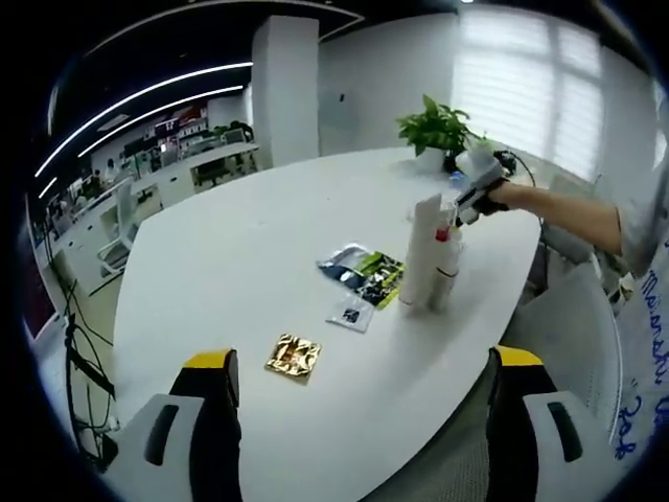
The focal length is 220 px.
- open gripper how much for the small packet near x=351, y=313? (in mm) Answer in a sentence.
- A gripper closing on the small packet near x=351, y=313 needs an opening of about 59 mm.
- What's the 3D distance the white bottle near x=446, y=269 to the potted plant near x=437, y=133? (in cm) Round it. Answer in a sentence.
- distance from the white bottle near x=446, y=269 to the potted plant near x=437, y=133 is roughly 79 cm
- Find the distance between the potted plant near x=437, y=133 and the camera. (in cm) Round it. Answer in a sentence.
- The distance from the camera to the potted plant near x=437, y=133 is 81 cm.
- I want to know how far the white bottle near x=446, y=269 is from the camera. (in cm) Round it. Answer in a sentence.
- The distance from the camera to the white bottle near x=446, y=269 is 28 cm.
